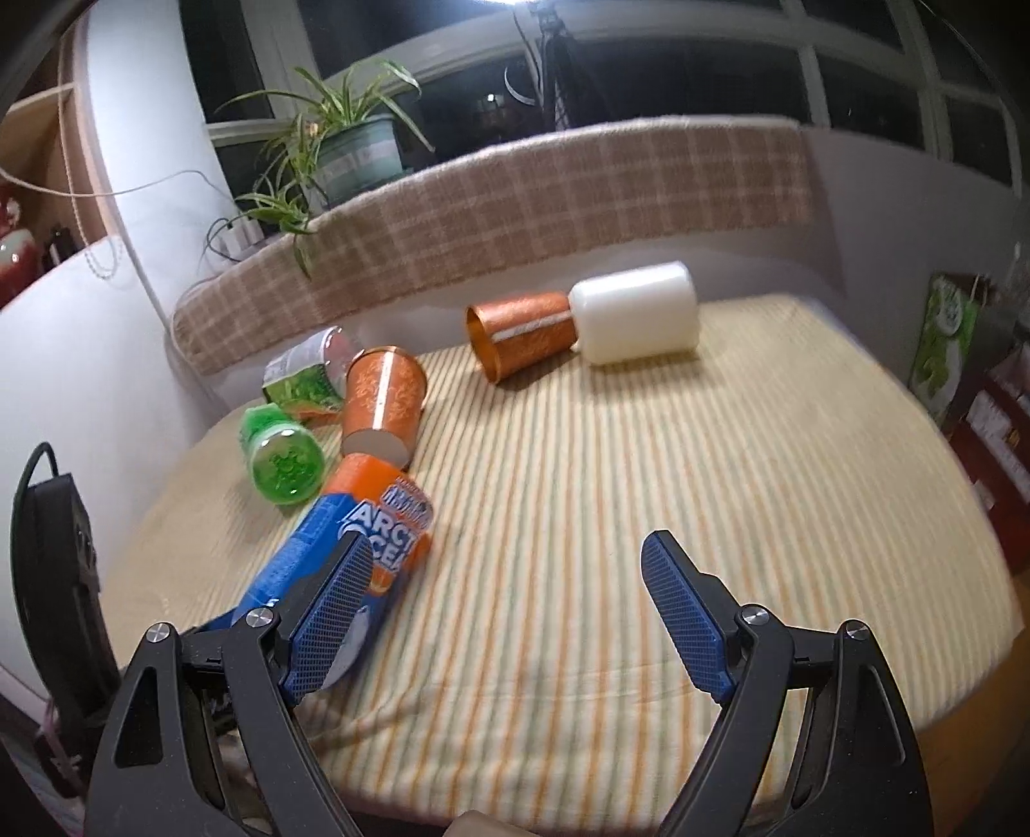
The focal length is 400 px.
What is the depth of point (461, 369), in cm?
38.5
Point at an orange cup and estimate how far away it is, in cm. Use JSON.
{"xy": [516, 332], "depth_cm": 31.0}
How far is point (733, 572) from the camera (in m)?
0.161
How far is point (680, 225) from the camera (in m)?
0.358
